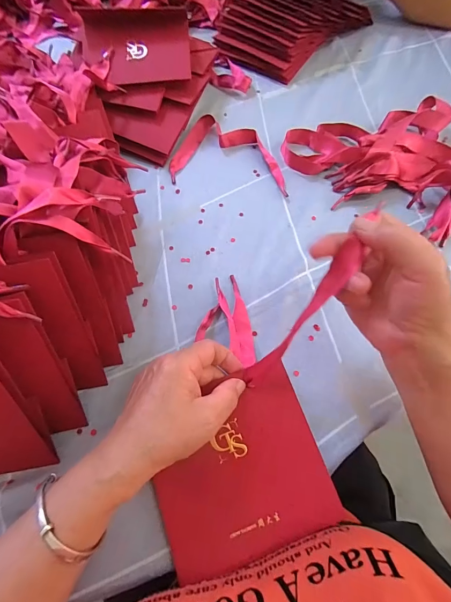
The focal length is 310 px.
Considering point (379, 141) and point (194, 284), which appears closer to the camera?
point (194, 284)

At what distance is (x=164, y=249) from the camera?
361 mm

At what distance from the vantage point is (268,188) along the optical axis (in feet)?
1.316

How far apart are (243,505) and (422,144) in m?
0.468

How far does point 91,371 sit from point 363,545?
252 millimetres

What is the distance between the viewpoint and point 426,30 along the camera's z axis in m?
0.570

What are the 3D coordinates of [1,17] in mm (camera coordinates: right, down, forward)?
(-403, -510, 550)

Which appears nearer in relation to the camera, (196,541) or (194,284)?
(196,541)

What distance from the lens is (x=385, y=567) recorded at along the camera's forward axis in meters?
0.196

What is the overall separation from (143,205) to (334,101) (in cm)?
34.3

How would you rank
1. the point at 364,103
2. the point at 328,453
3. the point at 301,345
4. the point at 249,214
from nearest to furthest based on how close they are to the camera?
the point at 328,453
the point at 301,345
the point at 249,214
the point at 364,103

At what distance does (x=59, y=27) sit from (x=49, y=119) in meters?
0.403

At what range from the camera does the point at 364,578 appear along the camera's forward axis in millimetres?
193

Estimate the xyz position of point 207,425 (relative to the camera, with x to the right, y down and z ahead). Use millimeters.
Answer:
(-13, 88, 218)

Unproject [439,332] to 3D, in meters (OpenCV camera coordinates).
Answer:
(0.142, 0.021, 0.206)

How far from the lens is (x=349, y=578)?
7.69 inches

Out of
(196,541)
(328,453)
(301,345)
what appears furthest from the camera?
(301,345)

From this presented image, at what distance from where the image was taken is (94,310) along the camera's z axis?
0.904ft

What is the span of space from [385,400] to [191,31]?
0.683 m

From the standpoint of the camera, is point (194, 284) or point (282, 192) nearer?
point (194, 284)

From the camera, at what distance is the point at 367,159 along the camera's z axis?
1.254 feet

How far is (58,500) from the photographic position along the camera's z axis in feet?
0.662

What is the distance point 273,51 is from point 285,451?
1.830ft
